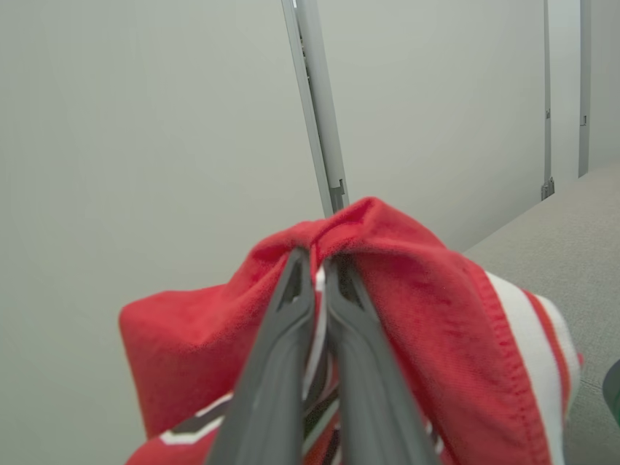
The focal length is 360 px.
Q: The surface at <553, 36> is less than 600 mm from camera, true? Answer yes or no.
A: no
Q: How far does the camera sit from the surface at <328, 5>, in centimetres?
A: Approximately 68.2 cm.
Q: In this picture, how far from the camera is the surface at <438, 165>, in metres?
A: 0.968 m.
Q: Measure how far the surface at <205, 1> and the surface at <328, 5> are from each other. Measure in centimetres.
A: roughly 25.0 cm
